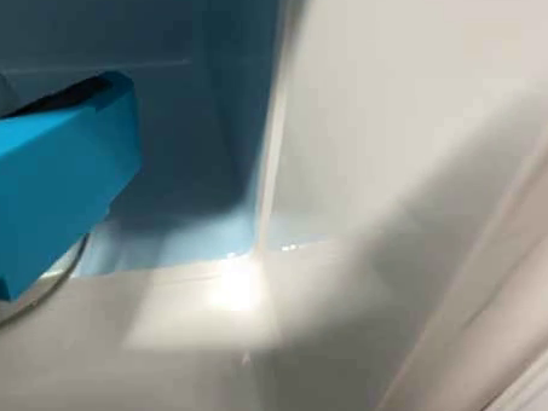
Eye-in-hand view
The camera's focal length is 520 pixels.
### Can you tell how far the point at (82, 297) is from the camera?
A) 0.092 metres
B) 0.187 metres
B)

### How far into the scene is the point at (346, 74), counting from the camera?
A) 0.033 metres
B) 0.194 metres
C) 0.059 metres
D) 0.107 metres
D)

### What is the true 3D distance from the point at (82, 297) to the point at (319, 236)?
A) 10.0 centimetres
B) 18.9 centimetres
A)

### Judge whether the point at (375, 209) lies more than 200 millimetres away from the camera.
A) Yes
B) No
B)

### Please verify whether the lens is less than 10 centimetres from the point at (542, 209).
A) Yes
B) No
A)

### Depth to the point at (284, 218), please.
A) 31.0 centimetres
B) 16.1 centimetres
B)

